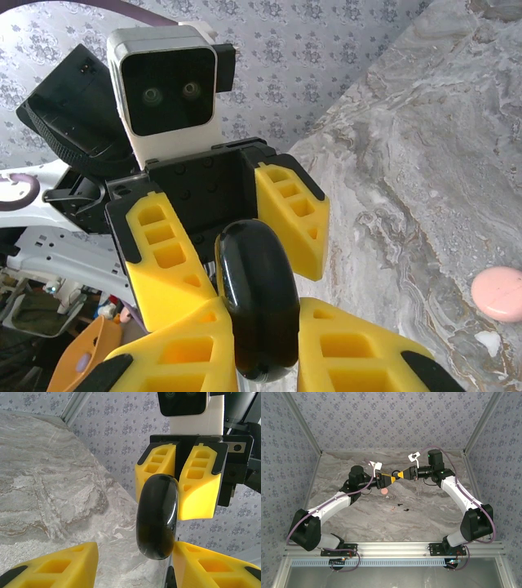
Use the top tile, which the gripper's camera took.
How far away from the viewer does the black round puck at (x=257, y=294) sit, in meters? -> It's about 0.079 m away.
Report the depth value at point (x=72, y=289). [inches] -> Estimated at 50.7 in.
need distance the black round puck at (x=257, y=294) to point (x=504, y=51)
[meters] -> I get 0.546 m.
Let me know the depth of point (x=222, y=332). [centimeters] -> Looks like 7.2 cm.
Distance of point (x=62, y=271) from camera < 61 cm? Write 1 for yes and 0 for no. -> 1
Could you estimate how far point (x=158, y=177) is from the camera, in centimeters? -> Somewhere near 15.7 cm.
